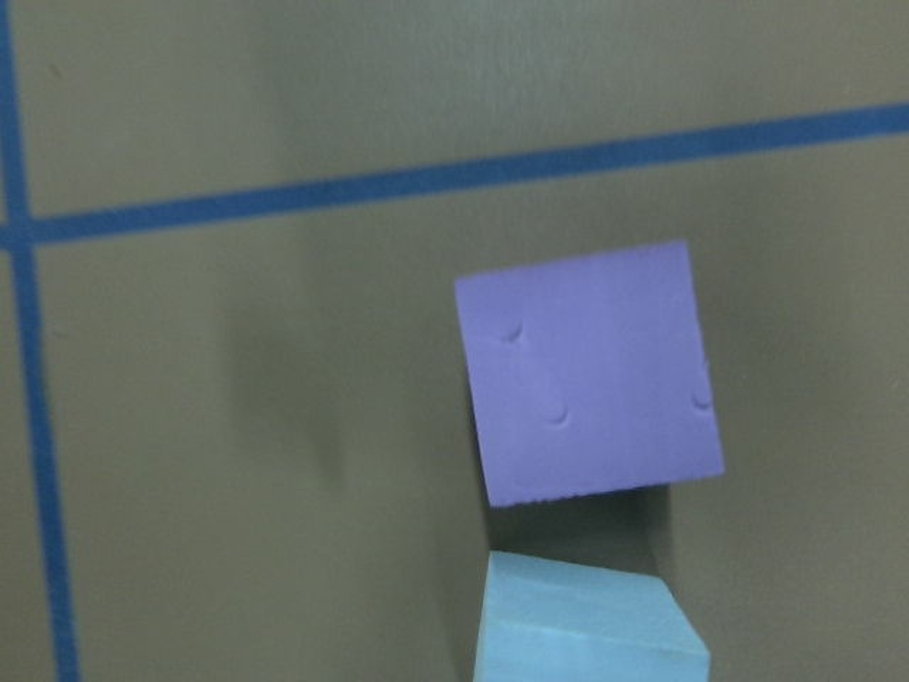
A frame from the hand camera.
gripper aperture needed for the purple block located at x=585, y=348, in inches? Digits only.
2.5
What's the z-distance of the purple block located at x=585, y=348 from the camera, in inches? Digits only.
7.1
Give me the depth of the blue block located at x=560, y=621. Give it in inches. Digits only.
7.2
